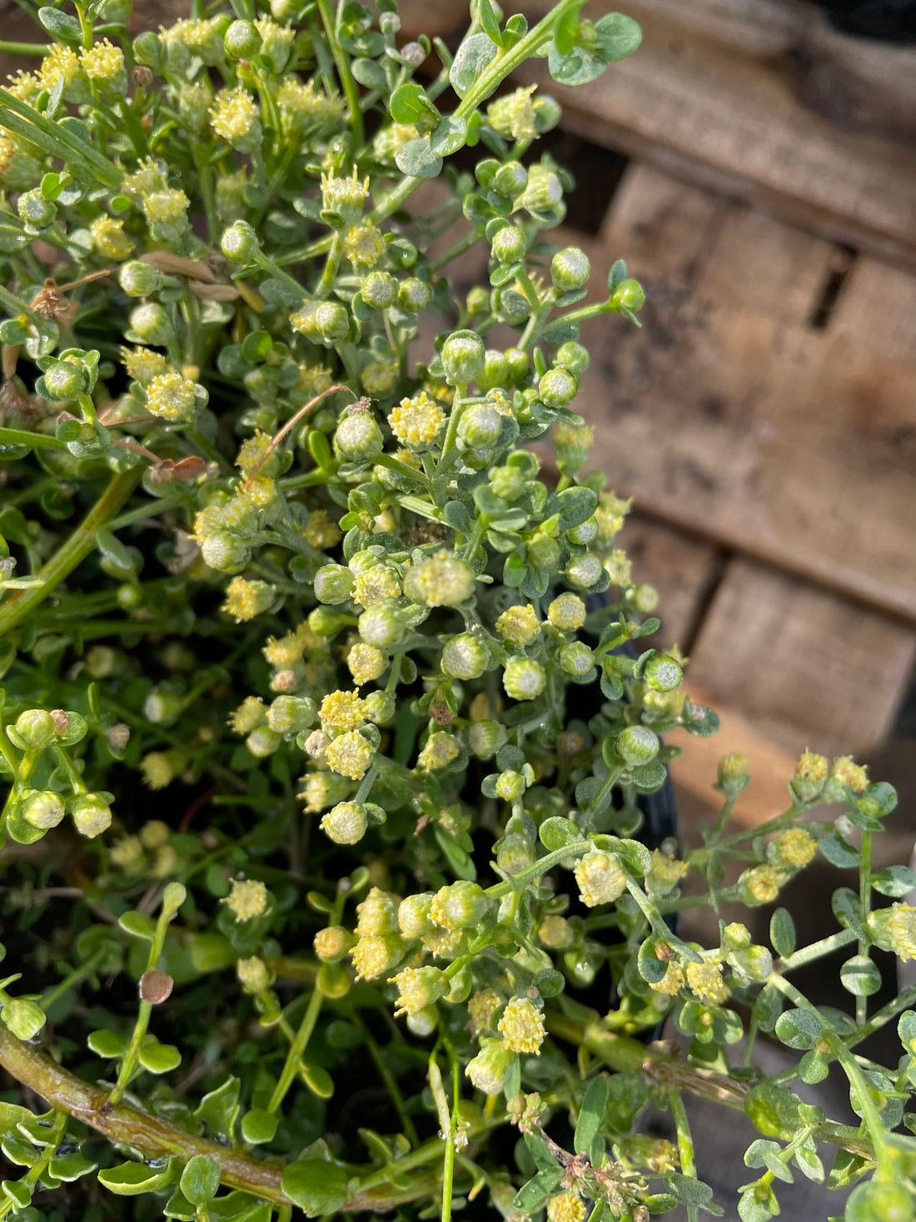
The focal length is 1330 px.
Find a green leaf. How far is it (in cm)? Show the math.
Position in the image: (136, 1178)
Opposite edges: (99, 1182), (173, 1174)
Apparent span = sqrt((173 - 99)^2 + (1182 - 1174)^2) = 74 px
Physical span: about 1.1 cm
Depth = focal length * physical span / apparent span = 1330 * 1.1 / 74 = 19.8 cm
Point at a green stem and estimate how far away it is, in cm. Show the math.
Position in the image: (296, 1051)
Opposite edges: (272, 1111), (319, 992)
Apparent span = sqrt((319 - 272)^2 + (1111 - 992)^2) = 128 px
Physical span: about 2.1 cm
Depth = focal length * physical span / apparent span = 1330 * 2.1 / 128 = 21.8 cm
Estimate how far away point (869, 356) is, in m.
0.322
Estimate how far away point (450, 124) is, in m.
0.193
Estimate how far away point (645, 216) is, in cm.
32.3
